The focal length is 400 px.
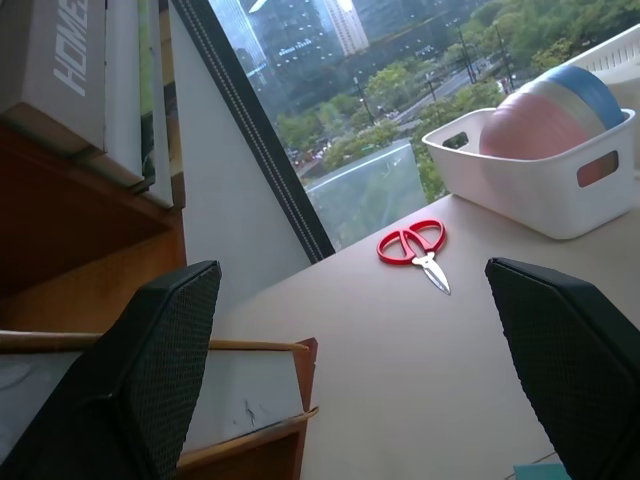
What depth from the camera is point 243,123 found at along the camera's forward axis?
88.1cm

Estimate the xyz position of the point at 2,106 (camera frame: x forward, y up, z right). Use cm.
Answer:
(14.6, 5.0, -11.9)

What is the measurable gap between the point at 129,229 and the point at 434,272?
0.294 meters

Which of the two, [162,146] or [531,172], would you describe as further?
[531,172]

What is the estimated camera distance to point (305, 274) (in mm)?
557

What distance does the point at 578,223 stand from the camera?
34.0 cm

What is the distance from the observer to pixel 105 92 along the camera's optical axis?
0.632 feet

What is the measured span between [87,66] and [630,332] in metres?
0.224

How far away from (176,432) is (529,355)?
0.241 feet

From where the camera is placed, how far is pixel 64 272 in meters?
0.268

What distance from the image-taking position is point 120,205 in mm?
214

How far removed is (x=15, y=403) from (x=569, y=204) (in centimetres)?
39.0

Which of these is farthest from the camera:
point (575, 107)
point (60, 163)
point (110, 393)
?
point (575, 107)

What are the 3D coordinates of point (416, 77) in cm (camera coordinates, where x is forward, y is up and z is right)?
(121.7, 50.7, 29.8)

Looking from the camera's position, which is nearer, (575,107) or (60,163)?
(60,163)

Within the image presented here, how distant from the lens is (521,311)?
0.087m

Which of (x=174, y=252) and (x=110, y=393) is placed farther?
(x=174, y=252)

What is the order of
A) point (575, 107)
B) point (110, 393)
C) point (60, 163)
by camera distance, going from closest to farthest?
point (110, 393), point (60, 163), point (575, 107)

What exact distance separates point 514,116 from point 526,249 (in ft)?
0.480

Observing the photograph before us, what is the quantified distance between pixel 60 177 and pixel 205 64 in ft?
2.556

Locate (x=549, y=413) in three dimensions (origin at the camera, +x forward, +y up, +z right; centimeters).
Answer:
(7.7, -3.4, 4.5)

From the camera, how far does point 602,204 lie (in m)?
0.334

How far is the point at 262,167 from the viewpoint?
91.4 cm
